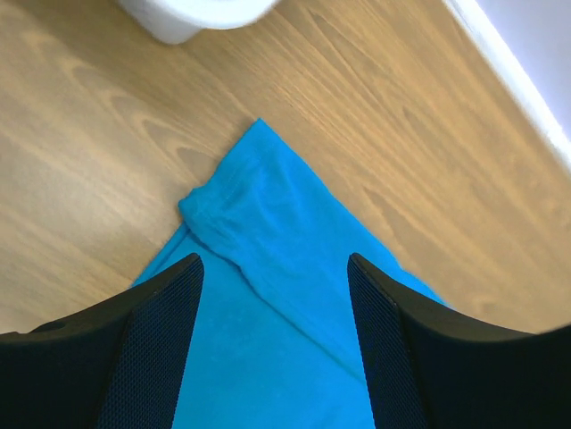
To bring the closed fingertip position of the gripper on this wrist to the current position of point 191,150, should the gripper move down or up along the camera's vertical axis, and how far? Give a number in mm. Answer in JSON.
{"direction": "up", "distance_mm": 64}

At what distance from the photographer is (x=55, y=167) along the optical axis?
20.8 cm

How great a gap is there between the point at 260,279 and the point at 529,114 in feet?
1.302

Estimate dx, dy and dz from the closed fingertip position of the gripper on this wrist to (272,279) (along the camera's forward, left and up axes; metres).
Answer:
(0.112, 0.006, -0.028)

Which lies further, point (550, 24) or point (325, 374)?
point (550, 24)

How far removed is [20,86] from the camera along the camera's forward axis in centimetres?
20.3

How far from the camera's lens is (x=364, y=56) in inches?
12.45

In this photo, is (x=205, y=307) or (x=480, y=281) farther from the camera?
(x=480, y=281)

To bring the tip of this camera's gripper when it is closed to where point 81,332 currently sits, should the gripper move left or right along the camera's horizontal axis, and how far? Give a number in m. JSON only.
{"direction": "left", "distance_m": 0.035}

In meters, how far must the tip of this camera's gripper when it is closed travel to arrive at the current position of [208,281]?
0.109

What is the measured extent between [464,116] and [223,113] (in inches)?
10.41

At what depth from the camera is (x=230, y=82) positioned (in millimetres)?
260

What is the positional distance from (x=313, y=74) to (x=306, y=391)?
0.836 ft

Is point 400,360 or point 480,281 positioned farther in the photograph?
point 480,281

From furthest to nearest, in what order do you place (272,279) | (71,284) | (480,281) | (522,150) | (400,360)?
1. (522,150)
2. (480,281)
3. (272,279)
4. (71,284)
5. (400,360)

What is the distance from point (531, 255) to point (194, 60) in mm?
418

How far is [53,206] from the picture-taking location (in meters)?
0.206

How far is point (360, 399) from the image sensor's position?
29.1 centimetres

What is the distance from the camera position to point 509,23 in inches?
15.31

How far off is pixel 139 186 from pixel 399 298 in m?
0.190

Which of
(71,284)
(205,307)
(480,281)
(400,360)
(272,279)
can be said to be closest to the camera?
(400,360)

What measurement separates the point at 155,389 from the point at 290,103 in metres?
0.235

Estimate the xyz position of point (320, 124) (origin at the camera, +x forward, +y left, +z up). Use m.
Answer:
(0.292, -0.027, 0.079)

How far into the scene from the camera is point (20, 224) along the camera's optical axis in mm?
199

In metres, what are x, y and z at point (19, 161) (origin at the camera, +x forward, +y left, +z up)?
(0.200, 0.156, 0.034)

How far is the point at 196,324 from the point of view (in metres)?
0.237

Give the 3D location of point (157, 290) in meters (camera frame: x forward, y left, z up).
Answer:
(0.102, 0.038, -0.021)
